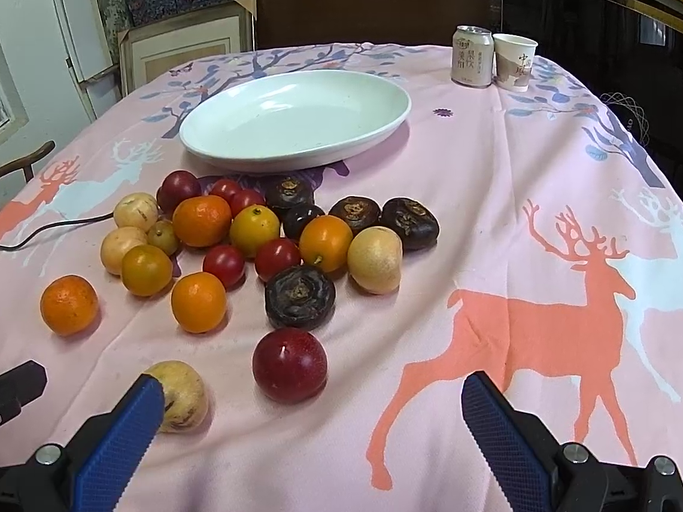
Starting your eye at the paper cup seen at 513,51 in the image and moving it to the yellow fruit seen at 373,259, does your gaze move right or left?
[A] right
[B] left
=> B
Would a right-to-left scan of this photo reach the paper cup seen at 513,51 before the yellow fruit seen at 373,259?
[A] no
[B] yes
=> B
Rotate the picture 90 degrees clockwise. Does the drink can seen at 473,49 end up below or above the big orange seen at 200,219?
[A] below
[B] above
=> A
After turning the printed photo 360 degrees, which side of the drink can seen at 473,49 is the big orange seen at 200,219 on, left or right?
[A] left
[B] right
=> A
